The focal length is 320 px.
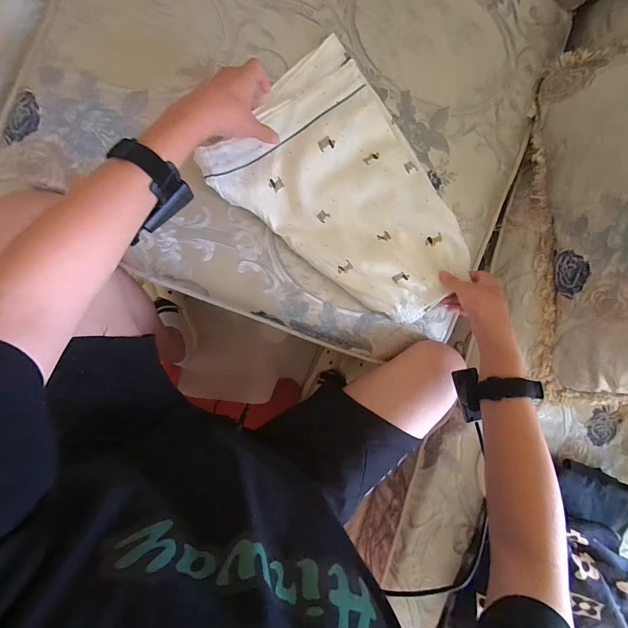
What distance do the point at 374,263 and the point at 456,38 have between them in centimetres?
38.2

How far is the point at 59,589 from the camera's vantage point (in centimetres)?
15.6

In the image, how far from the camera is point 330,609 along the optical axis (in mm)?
217

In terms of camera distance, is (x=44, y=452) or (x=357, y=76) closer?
(x=44, y=452)

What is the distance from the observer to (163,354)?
0.72 metres

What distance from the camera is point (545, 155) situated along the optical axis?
555 mm

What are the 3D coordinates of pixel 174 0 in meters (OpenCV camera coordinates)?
(-0.189, -0.426, 0.440)

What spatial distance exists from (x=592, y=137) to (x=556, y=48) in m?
0.23

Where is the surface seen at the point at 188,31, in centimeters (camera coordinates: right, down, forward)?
(-17.2, -38.7, 44.5)

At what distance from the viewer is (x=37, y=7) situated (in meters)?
0.43

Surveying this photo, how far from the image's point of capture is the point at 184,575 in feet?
0.62

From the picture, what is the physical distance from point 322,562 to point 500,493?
223 mm

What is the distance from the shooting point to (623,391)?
19.63 inches

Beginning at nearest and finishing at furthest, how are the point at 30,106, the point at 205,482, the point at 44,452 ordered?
the point at 44,452 < the point at 205,482 < the point at 30,106

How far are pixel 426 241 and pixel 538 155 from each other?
11.00 inches

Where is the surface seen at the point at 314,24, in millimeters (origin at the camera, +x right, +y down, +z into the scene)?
(1, -424, 475)

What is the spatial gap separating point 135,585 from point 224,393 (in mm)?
750

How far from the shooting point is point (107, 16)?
0.42 m

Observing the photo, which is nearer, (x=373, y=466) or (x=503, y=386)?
(x=503, y=386)

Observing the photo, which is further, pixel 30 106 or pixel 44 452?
pixel 30 106

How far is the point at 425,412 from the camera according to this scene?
1.600 ft

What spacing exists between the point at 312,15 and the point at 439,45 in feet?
0.65

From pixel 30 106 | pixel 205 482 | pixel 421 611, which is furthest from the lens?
pixel 421 611
